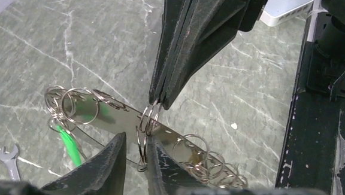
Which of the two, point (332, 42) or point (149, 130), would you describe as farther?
point (332, 42)

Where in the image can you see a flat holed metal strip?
[116, 114]

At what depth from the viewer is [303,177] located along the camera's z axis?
36.0 cm

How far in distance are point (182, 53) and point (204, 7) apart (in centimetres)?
2.4

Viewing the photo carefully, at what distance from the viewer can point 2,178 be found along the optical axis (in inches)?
14.81

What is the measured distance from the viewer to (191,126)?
0.41 m

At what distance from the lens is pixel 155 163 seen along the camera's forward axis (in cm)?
9.7

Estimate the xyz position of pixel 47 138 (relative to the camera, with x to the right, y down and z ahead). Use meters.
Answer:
(-0.212, 0.068, 0.415)

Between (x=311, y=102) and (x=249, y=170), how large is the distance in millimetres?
156

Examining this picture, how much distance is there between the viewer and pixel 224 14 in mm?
150

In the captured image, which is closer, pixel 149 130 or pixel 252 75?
pixel 149 130

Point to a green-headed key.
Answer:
(69,146)

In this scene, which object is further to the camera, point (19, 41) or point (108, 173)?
point (19, 41)

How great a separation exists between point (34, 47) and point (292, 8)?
543 mm

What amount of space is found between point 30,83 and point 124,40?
209 mm

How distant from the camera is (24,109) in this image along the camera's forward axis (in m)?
0.45

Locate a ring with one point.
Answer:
(148, 123)

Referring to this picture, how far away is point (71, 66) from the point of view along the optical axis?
50.8 centimetres

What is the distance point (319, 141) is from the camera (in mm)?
387

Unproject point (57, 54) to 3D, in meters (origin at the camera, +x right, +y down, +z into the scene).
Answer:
(-0.246, -0.093, 0.532)
